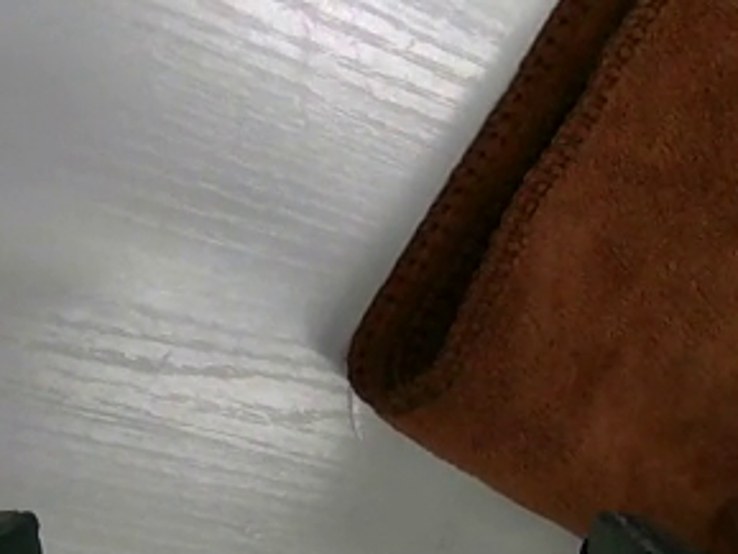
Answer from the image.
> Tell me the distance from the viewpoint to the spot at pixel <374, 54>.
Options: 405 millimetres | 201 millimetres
201 millimetres
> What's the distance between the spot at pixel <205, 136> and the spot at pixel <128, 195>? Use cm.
1.8 centimetres.
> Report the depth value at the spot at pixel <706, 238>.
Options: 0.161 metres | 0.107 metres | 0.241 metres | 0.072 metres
0.241 metres
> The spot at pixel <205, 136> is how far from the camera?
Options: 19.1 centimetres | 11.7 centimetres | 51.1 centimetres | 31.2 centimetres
19.1 centimetres
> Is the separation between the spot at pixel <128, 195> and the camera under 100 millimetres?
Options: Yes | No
No
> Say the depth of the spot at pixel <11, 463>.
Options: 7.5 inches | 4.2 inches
7.5 inches
